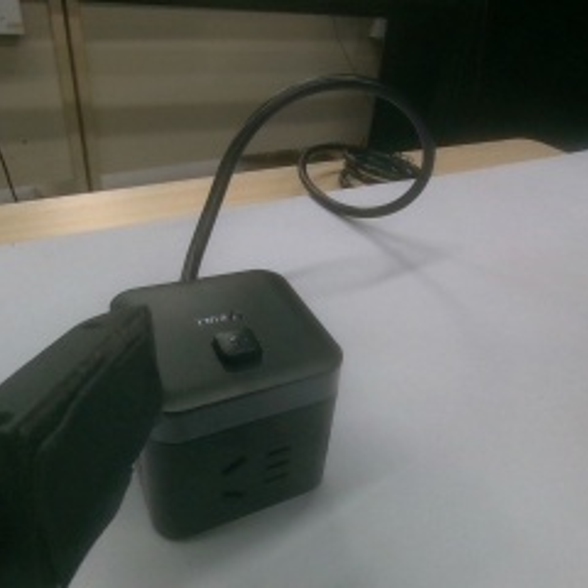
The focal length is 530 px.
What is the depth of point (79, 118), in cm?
128.1
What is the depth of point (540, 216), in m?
0.415
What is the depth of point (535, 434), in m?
0.221
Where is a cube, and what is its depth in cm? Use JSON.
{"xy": [236, 393], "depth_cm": 14.3}
